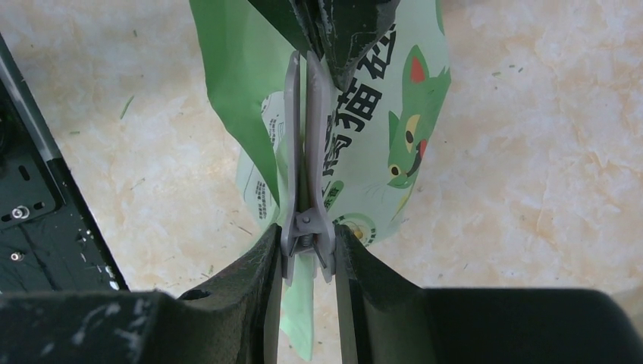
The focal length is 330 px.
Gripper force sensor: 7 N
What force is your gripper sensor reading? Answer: 7 N
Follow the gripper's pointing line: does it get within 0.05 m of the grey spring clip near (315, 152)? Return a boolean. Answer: true
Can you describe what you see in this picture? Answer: Black gripper fingers hold a grey clip in front of a green and white printed bag on a pale mottled surface, with a black frame at the left.
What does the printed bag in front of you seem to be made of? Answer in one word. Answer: Plastic
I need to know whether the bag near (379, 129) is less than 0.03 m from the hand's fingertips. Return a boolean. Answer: false
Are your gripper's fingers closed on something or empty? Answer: Closed on something
